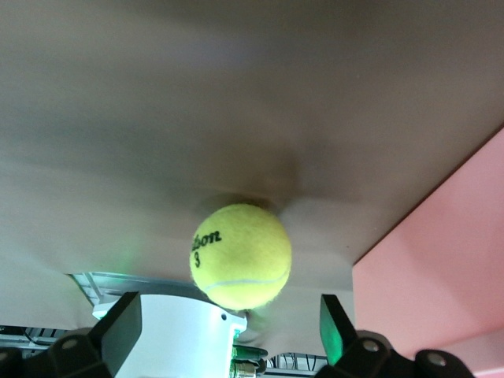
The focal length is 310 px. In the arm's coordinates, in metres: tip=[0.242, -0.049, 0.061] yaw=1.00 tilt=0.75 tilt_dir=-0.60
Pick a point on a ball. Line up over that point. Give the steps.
Ball: pixel (240, 255)
Going straight down, the gripper lands at: (235, 274)
Gap right in the image ≈ 0.003 m
Gap up in the image ≈ 0.007 m
Image right, in the arm's axes = (cos(yaw), sin(yaw)) = (cos(1.00), sin(1.00)) = (0.540, 0.841)
Image up, in the arm's axes = (-sin(yaw), cos(yaw)) = (-0.841, 0.540)
Move = gap right × image right + gap up × image up = 0.003 × (0.540, 0.841) + 0.007 × (-0.841, 0.540) = (-0.004, 0.006) m
Goal = tip + move = (0.242, -0.049) + (-0.004, 0.006) = (0.238, -0.043) m
Distance to move = √((-0.004)² + 0.006²) = 0.007 m
Lined up already (within 0.02 m)? 0.007 < 0.02, so yes
